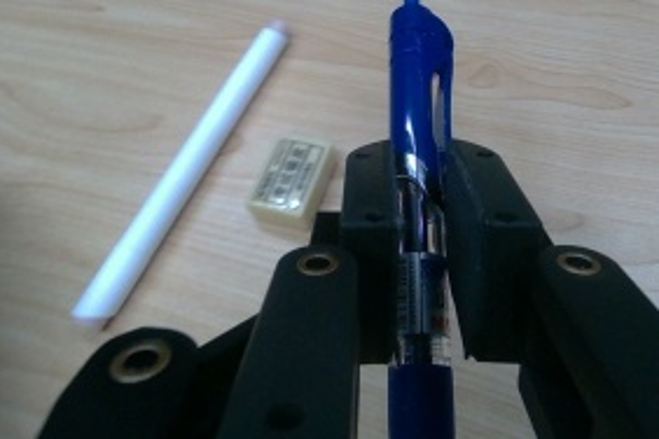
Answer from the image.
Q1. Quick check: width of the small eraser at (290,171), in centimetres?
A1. Somewhere near 2.4 centimetres.

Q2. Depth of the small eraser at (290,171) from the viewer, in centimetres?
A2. The depth is 18.4 centimetres.

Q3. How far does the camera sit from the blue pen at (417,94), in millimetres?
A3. Around 101 millimetres.

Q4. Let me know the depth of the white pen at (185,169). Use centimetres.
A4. Roughly 19.2 centimetres.

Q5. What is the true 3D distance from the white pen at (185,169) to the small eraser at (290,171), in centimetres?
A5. It comes to 4.2 centimetres.

